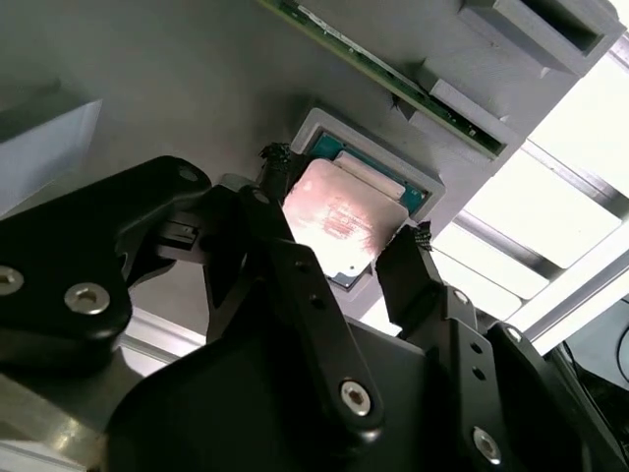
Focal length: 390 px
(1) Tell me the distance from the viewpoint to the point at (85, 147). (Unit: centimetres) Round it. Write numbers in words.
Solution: fifteen centimetres
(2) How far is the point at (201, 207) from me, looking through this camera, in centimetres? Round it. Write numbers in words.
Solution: ten centimetres
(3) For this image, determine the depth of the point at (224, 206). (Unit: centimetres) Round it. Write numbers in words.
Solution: eleven centimetres
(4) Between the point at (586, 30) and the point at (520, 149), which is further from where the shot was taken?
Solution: the point at (520, 149)
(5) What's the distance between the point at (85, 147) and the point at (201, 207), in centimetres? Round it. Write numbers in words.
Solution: eight centimetres
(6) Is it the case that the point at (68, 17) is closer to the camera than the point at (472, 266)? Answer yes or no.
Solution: yes
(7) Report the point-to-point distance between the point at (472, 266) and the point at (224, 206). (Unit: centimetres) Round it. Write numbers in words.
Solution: thirteen centimetres
